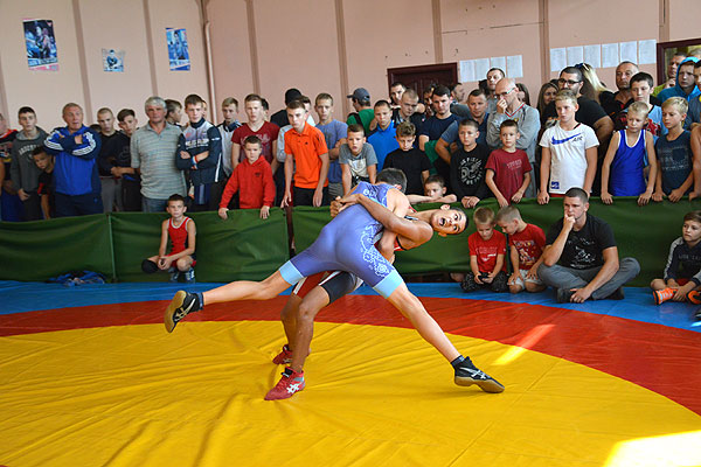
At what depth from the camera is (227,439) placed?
3.53 meters

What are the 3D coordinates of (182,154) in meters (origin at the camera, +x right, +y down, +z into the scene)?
(-2.01, -0.95, 8.03)

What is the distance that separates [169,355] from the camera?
202 inches

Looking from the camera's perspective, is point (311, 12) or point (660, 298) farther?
point (311, 12)

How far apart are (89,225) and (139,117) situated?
4801mm

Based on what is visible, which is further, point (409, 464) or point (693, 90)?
point (693, 90)

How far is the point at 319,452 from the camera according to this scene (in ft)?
10.8

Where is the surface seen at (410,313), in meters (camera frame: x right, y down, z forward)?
(0.35, 0.47, 3.93)

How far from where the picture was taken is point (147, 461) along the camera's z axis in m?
3.33

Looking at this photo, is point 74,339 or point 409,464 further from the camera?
point 74,339

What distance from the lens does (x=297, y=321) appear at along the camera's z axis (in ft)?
13.5

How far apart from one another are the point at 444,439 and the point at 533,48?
1044cm

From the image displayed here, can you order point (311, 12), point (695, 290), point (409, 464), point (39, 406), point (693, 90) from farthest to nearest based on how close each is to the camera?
point (311, 12)
point (693, 90)
point (695, 290)
point (39, 406)
point (409, 464)

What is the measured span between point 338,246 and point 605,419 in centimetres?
178

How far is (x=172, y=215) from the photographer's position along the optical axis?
312 inches

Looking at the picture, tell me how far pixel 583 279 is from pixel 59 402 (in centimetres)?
441

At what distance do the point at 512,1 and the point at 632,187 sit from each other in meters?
7.10

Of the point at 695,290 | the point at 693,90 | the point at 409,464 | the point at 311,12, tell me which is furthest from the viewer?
the point at 311,12

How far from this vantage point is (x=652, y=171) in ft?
20.4

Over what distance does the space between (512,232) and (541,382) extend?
8.49 ft

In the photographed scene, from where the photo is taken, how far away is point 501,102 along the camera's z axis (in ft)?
22.2

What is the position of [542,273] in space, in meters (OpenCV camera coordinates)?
(1.78, 0.37, 6.19)

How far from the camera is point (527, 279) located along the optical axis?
6.39 m
